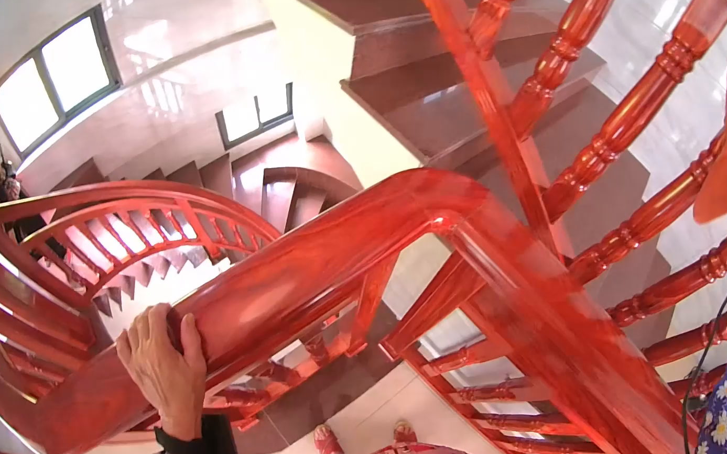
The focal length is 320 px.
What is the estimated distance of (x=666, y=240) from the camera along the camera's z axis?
113.3cm

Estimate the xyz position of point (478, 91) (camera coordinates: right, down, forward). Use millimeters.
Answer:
(194, -237, 501)

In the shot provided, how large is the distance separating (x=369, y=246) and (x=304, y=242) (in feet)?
0.255

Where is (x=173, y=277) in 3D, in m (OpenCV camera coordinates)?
(-1.475, 0.394, 2.150)

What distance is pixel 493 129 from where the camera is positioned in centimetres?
51.3

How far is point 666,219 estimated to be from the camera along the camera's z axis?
1.041 feet

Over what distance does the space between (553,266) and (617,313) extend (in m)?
0.250

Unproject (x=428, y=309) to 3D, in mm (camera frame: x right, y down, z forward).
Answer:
(136, 181, 676)

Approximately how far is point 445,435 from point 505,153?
1091mm

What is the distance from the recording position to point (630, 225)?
385 mm

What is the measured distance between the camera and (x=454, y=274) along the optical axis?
51.1 cm

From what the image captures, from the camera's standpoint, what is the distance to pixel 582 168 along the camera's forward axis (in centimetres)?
41.6

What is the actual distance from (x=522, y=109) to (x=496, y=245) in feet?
0.780

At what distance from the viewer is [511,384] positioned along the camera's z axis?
60.4 cm

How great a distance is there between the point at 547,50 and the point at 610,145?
6.80 inches

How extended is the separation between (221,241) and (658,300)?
9.417ft

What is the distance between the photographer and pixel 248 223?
250.8 centimetres

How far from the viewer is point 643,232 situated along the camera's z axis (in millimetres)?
360
